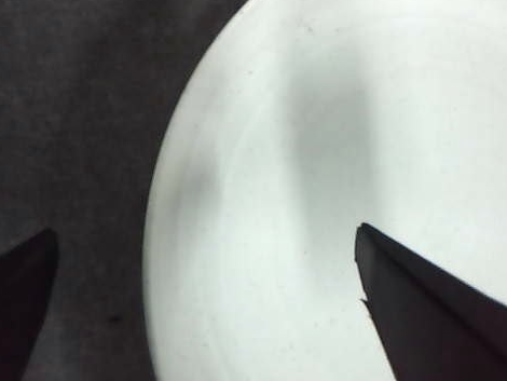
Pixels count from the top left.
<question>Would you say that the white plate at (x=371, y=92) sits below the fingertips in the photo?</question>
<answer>No.</answer>
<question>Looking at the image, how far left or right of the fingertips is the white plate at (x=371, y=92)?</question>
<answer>Roughly 2.1 in to the right.</answer>
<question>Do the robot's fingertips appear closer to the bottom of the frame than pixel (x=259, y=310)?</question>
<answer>No.</answer>
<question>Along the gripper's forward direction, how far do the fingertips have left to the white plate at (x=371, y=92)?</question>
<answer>About 2.1 in, forward only.</answer>
